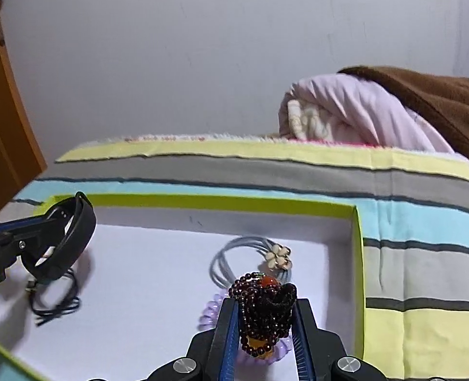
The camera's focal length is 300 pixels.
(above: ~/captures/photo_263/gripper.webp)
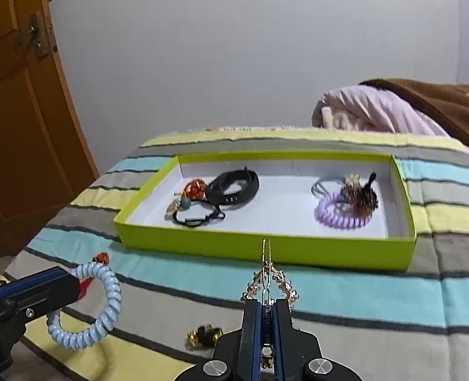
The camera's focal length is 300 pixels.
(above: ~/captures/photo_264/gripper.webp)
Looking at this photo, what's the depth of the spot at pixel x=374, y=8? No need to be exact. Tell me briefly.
About 45 inches from the camera.
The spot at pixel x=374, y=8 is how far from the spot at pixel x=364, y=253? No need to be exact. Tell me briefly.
It's about 58 inches.
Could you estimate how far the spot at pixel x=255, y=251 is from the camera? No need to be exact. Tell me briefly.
Looks like 9 inches.
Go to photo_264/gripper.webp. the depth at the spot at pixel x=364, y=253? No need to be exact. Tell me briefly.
8 inches.
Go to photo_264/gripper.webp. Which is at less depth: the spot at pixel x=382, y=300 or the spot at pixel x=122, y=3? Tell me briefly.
The spot at pixel x=382, y=300 is the nearer one.
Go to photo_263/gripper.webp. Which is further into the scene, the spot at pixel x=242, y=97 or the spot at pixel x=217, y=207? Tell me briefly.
Farther: the spot at pixel x=242, y=97
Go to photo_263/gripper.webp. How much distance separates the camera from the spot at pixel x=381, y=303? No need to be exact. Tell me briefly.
That's 6 inches.
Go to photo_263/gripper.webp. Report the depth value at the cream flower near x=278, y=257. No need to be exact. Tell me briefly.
About 7 inches.
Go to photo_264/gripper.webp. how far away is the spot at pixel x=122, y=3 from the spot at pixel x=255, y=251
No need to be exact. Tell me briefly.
That's roughly 51 inches.
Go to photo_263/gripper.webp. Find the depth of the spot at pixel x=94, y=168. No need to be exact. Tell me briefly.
The camera is 14 inches from the spot at pixel x=94, y=168.
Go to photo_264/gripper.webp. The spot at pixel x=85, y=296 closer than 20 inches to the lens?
yes
